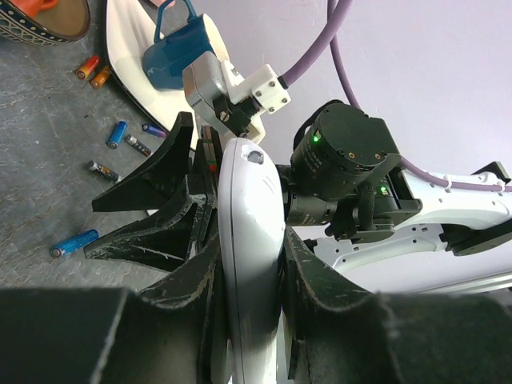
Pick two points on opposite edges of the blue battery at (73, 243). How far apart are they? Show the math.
Physical span ≈ 4.1 cm
Edge pixels: (50, 254), (98, 233)
Span in the image = √((98 − 50)² + (254 − 233)²) = 52 px
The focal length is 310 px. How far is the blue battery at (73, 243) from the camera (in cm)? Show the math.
Depth = focal length × physical span / span in the image = 310 × 4.1 / 52 = 24.4 cm
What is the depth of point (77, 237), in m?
0.261
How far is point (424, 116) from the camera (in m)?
0.759
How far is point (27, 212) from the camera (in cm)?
23.3
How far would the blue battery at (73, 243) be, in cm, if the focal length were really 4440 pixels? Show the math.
Depth = focal length × physical span / span in the image = 4440 × 4.1 / 52 = 350.1 cm
